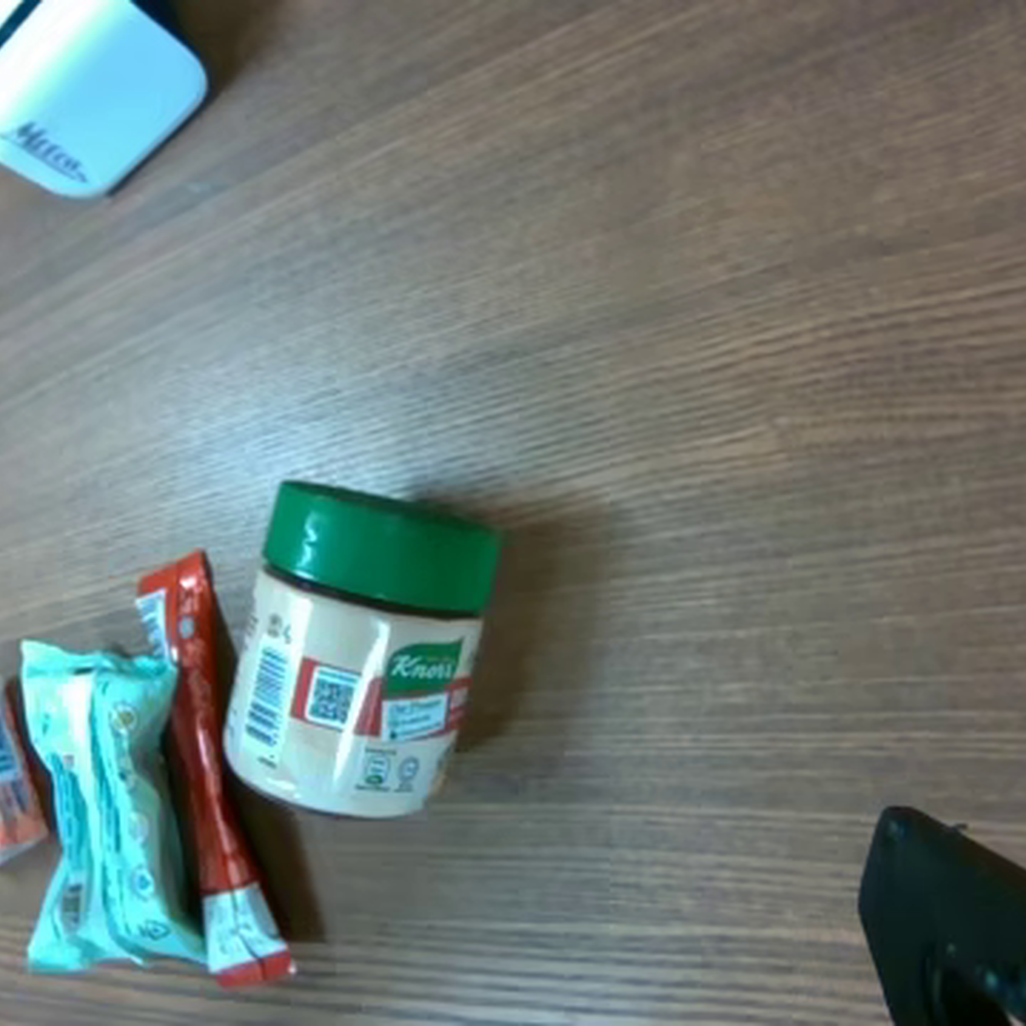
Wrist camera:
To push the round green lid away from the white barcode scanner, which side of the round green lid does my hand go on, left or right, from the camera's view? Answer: left
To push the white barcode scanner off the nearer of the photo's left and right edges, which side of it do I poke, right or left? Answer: right
